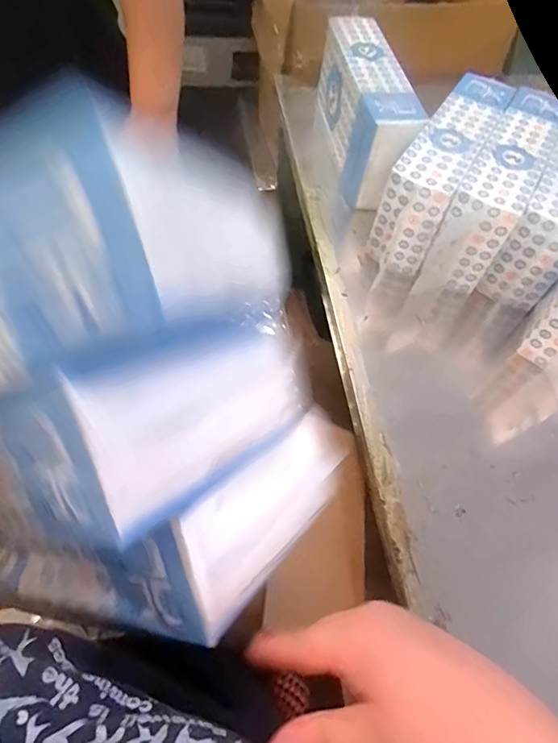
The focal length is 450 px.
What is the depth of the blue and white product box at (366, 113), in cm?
79.1
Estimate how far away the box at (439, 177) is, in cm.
72.2
